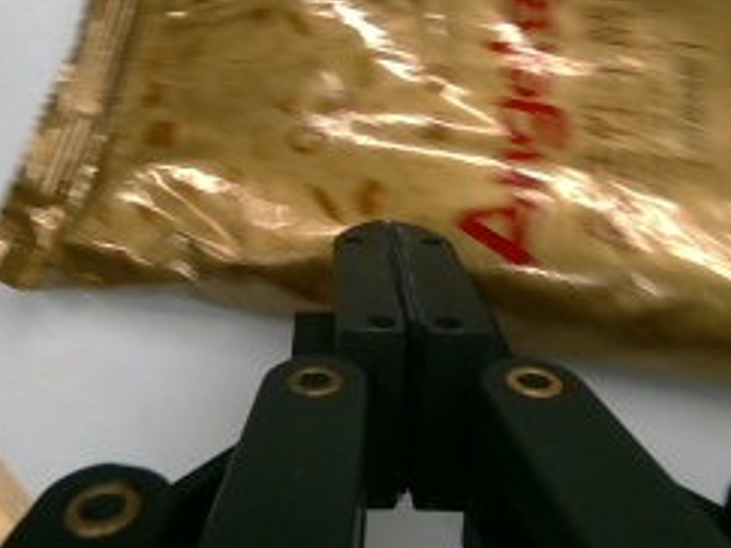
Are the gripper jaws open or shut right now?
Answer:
The jaws are shut, with the fingertips together.
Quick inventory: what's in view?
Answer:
gold foil packet, black gripper, white surface, bit of something tan at the lower-left edge
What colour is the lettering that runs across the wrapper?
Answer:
red, with fainter dark print beside it
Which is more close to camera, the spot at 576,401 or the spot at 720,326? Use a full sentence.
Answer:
Depth-wise, of the spot at 576,401 and the spot at 720,326, the nearer is the spot at 576,401.
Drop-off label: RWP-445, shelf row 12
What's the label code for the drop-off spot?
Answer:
RWP-445
